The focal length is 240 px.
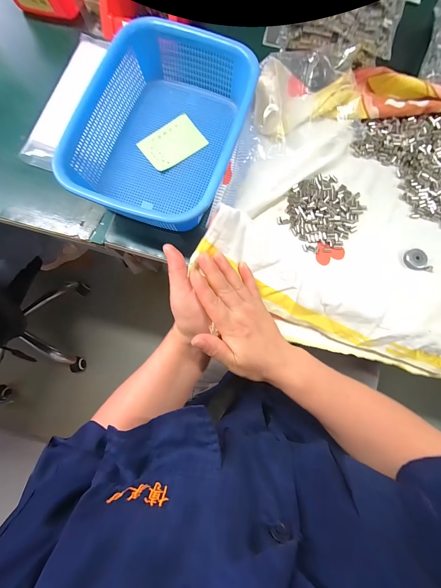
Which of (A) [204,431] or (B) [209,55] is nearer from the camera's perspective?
(A) [204,431]

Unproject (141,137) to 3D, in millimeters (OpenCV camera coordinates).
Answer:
(-126, -249, 376)

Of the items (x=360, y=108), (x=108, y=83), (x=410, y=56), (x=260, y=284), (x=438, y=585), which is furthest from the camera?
(x=410, y=56)

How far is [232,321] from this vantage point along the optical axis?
0.810 feet

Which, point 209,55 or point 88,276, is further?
point 88,276

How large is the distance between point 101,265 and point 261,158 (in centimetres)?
102.9

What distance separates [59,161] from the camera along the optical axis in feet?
0.940

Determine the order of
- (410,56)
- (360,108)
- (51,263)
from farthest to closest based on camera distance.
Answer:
(51,263)
(410,56)
(360,108)

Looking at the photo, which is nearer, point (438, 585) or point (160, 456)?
point (438, 585)

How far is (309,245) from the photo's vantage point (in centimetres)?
34.7

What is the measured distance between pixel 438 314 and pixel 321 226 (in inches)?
7.96

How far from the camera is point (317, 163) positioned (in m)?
0.371

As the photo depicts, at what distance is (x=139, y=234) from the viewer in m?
0.356

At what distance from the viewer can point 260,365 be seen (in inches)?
9.65

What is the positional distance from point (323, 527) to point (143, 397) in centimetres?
19.5

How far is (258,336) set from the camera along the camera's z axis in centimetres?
24.9

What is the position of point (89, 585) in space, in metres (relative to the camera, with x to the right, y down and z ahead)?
(-0.070, 0.155, 0.125)

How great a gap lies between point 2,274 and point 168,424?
66.3 centimetres

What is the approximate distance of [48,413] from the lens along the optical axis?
3.411ft

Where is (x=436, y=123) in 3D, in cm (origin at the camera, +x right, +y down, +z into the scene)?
(33.9, -26.7, 36.9)

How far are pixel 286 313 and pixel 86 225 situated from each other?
1.061 ft

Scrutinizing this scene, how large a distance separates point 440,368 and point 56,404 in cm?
133.2

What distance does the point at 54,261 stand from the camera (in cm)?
94.3
